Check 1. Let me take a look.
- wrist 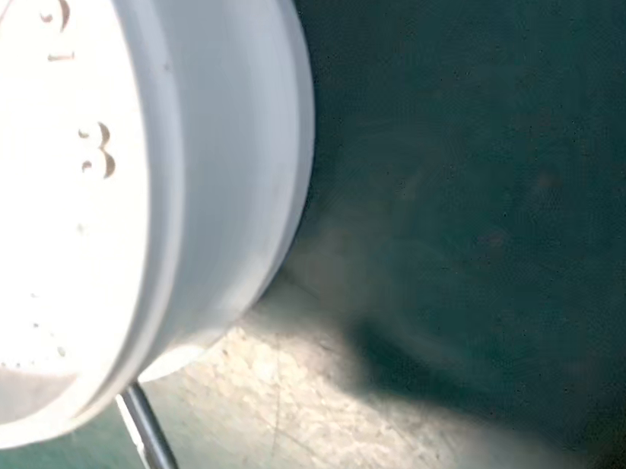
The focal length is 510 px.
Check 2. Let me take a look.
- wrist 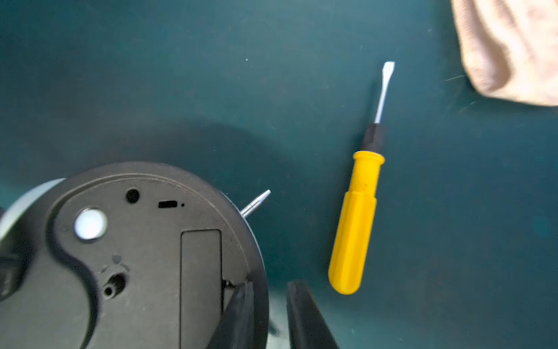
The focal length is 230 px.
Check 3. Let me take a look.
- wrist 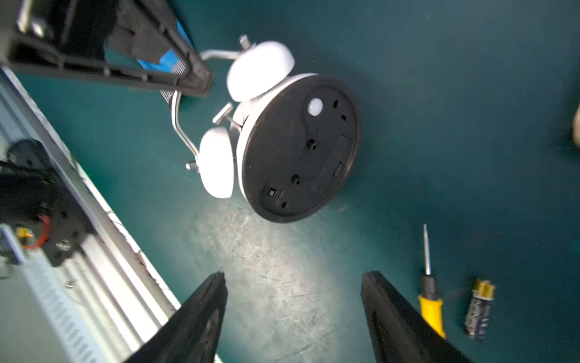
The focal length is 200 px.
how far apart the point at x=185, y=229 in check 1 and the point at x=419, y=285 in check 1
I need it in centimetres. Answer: 5.7 centimeters.
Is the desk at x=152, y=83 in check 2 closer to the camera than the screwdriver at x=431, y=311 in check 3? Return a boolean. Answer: True
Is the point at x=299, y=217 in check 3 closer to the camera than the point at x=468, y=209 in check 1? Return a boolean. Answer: False
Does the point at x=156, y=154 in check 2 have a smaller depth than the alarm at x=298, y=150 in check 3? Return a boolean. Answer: True
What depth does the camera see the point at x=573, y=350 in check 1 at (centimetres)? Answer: 11.4 centimeters.
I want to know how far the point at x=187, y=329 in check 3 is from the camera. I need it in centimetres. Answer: 6.9 centimeters.
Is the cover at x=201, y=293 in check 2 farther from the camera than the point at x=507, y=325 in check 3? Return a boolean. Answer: False
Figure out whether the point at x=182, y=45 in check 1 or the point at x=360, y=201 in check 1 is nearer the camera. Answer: The point at x=182, y=45 in check 1.
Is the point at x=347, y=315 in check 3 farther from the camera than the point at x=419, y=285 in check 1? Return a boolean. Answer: True
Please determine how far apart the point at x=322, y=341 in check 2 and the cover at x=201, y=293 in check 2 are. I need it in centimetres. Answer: 4.8 centimeters.
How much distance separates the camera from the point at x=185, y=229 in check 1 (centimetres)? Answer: 7.6 centimeters.
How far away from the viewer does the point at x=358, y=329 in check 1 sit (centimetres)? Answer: 12.1 centimeters.
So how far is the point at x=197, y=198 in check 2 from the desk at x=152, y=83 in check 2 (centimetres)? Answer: 9.7 centimeters.
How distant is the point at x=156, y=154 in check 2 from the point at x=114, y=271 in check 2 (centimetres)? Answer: 7.4 centimeters.
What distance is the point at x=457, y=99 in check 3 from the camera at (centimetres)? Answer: 22.8 centimeters.
